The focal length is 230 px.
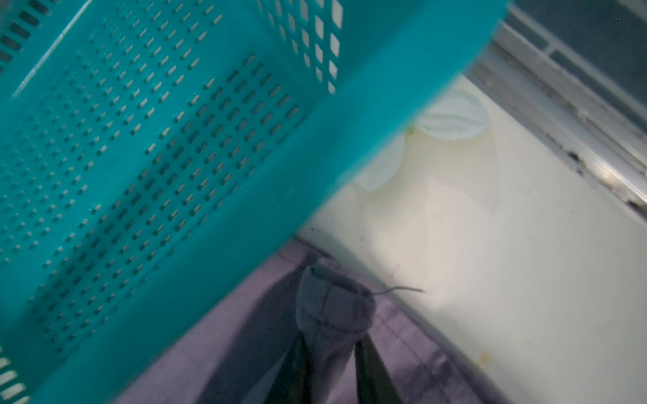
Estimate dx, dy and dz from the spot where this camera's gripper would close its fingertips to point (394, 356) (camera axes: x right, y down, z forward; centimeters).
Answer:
(4.3, 3.7, 4.8)

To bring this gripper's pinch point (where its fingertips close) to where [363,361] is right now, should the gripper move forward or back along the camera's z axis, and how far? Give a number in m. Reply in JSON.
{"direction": "back", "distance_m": 0.020}

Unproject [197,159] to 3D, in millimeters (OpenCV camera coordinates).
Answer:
(-88, -31, 153)

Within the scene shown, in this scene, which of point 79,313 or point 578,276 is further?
point 79,313

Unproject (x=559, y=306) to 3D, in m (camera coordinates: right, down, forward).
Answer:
(0.133, 0.053, 0.130)

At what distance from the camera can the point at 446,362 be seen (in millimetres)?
138

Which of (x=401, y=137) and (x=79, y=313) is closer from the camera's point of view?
(x=401, y=137)

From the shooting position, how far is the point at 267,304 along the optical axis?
15.4cm

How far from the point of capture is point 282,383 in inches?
2.60

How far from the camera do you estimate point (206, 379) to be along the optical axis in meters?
0.16

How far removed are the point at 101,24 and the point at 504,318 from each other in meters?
0.33

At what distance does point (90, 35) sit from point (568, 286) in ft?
1.16

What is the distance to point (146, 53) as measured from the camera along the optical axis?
0.527 feet

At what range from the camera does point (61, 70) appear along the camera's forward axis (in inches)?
6.78

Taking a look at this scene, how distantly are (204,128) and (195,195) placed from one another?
0.04 meters

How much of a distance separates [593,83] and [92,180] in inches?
14.51

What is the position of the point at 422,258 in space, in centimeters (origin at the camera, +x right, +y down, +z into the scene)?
(5.9, 2.9, 14.0)

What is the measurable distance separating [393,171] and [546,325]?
0.12m

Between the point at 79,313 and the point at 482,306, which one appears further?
the point at 79,313

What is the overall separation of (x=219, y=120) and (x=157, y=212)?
0.07 metres

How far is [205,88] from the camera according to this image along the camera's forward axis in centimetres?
15.3

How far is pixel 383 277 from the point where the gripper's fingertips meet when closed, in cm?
6.2

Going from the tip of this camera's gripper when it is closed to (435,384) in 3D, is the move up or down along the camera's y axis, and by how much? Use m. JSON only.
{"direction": "down", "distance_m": 0.051}

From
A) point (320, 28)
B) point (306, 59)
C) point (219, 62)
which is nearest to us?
point (320, 28)

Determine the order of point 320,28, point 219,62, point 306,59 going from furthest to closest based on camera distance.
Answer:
point 219,62
point 306,59
point 320,28

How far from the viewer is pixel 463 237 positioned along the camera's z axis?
0.14 m

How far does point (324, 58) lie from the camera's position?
0.11 metres
